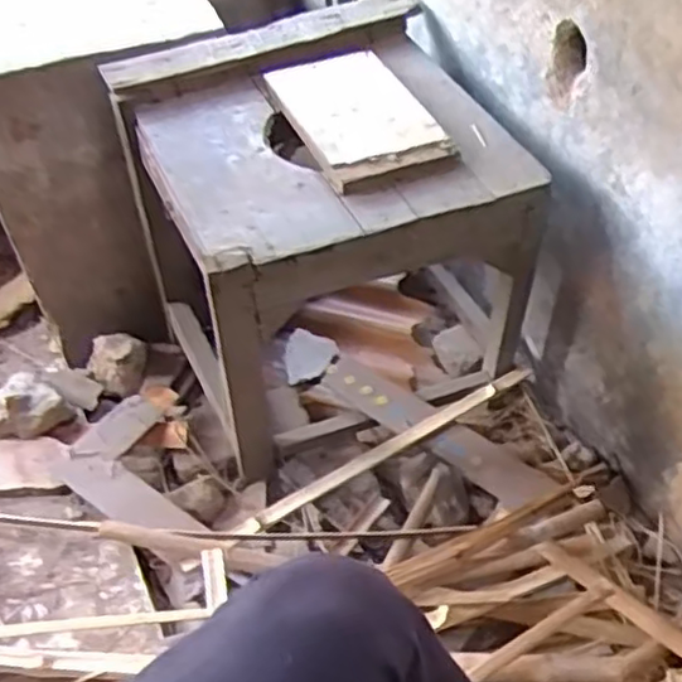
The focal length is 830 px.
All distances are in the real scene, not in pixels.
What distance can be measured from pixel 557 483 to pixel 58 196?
0.830 m

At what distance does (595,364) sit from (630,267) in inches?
7.05

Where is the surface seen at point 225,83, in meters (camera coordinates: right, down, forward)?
(-0.151, -0.337, 1.113)

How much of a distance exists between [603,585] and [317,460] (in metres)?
0.449

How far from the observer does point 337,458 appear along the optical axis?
1.215 m

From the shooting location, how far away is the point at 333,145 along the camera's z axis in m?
0.993

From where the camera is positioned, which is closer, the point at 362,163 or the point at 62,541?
the point at 362,163

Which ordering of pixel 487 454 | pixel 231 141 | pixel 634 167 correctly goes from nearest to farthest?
1. pixel 634 167
2. pixel 231 141
3. pixel 487 454

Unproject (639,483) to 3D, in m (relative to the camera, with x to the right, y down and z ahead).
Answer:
(0.413, 0.197, 1.111)

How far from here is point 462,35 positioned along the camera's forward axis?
1187 millimetres

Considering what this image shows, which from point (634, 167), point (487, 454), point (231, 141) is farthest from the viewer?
point (487, 454)

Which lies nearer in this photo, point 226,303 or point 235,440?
point 226,303

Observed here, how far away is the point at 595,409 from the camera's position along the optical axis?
1153 millimetres

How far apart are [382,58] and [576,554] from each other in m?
0.710

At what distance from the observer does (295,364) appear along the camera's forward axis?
4.460 feet

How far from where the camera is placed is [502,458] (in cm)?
115.5

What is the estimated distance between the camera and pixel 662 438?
1.047 m

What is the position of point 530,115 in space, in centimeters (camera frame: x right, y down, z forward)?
(24.4, -29.1, 106.3)

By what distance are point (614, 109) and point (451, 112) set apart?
0.228m

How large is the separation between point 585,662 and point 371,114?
0.685 m

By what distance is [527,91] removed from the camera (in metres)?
1.083

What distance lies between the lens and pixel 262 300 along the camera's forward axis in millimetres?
940

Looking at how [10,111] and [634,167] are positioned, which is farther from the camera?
[10,111]
